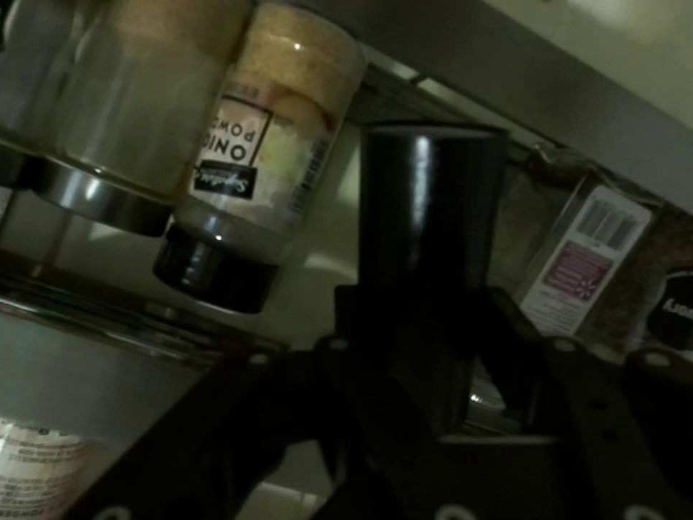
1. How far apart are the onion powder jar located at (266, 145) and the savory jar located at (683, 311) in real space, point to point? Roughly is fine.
16 centimetres
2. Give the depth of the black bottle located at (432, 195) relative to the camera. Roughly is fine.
Roughly 13 centimetres.
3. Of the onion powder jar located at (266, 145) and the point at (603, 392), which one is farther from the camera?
The onion powder jar located at (266, 145) is further away.
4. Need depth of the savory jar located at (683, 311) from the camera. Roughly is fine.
The camera is 20 centimetres from the savory jar located at (683, 311).
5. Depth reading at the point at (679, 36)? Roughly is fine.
It's roughly 29 centimetres from the lens.
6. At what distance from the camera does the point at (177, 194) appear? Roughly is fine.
The point at (177, 194) sits about 18 centimetres away.
